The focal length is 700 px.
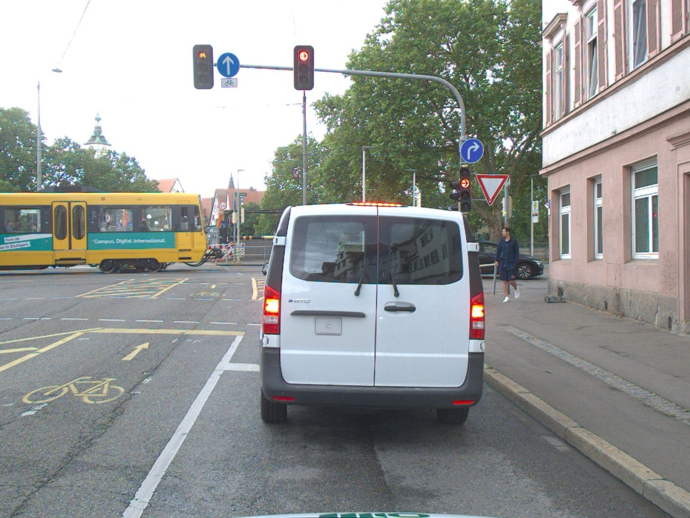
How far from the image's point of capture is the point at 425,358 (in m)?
5.50

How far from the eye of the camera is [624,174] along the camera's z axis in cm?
1414

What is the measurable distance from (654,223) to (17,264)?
2613cm

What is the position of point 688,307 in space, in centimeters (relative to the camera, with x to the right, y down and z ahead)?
(564, 76, 1148)

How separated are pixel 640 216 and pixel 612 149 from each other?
1617 mm

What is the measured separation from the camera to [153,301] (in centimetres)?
1714

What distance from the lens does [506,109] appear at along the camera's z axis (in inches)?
1712

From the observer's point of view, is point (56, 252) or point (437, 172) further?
point (437, 172)

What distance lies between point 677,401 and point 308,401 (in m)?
4.13

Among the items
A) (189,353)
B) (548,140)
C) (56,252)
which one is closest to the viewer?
(189,353)

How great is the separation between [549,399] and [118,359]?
5590mm

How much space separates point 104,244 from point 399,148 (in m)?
18.9

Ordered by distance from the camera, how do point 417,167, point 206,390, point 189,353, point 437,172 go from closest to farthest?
point 206,390 → point 189,353 → point 417,167 → point 437,172

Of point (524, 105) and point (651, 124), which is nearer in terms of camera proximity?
point (651, 124)

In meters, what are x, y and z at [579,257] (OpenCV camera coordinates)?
(5.71, -0.04, 17.02)

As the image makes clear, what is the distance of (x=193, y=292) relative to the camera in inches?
786

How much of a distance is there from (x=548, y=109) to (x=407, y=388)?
1550cm

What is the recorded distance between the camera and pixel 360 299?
543 cm

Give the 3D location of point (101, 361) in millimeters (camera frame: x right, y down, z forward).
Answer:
(-3167, 1267, 9013)

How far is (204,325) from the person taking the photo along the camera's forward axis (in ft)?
41.9

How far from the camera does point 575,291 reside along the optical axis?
56.7ft

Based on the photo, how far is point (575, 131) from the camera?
16994mm
